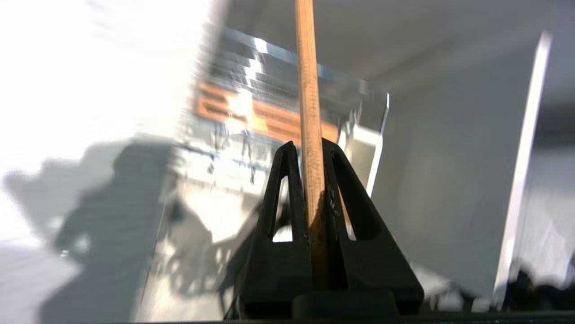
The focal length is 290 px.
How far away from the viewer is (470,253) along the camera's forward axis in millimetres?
328

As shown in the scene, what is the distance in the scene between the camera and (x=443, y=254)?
36.6cm

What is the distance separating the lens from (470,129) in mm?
357

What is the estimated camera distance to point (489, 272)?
0.995 ft

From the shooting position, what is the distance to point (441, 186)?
0.388 m

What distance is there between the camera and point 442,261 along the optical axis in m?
0.366

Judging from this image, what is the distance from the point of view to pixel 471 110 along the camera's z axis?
14.30 inches

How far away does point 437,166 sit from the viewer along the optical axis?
40.2 cm
